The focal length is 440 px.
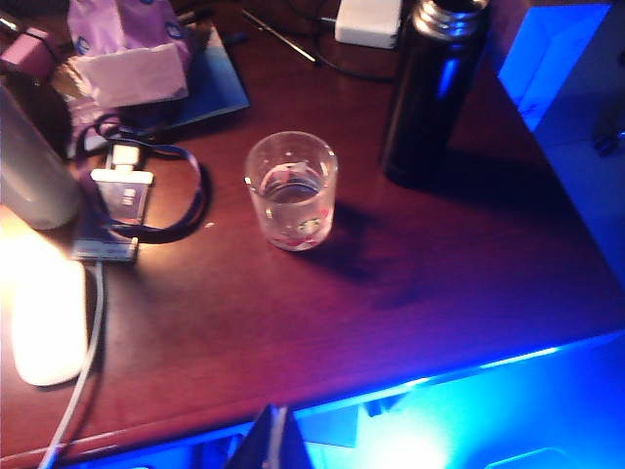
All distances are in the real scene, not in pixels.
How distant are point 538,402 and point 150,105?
3.653 ft

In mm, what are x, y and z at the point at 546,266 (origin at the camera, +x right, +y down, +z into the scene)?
(221, 30, 437)

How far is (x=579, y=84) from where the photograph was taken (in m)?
1.621

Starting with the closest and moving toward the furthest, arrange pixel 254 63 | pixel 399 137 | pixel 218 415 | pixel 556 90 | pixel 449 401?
1. pixel 218 415
2. pixel 399 137
3. pixel 254 63
4. pixel 556 90
5. pixel 449 401

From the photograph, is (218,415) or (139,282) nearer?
(218,415)

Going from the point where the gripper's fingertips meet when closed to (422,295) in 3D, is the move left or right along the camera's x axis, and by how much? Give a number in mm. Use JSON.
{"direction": "right", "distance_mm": 105}

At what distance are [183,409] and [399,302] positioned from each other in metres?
0.211

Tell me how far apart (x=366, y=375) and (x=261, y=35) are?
0.442 meters

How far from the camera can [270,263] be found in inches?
17.04

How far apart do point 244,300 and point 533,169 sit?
0.343 metres

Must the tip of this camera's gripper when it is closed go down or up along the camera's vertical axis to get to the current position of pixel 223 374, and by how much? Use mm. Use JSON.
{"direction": "down", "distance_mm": 83}

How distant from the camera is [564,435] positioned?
3.550 ft

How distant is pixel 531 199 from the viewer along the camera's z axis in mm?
473

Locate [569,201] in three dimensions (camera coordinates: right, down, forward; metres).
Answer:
(0.264, -0.036, 0.473)

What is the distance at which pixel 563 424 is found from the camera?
1.094 metres

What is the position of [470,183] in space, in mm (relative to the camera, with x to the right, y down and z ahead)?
(161, -57, 479)

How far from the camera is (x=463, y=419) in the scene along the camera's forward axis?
1093 millimetres

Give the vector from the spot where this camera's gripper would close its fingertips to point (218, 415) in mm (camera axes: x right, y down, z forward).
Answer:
(-76, 112, 276)

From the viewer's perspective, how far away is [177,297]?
41.6 cm

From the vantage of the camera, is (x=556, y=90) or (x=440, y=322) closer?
(x=440, y=322)

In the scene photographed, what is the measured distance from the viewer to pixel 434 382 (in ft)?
1.309

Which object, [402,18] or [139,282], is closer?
[139,282]

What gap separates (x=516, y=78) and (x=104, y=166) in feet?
1.927

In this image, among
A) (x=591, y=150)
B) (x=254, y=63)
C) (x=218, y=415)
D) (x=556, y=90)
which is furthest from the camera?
(x=591, y=150)

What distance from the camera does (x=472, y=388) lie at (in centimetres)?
112.7

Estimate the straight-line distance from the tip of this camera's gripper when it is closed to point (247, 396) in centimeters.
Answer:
30.4

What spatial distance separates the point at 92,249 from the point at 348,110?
31.4 cm
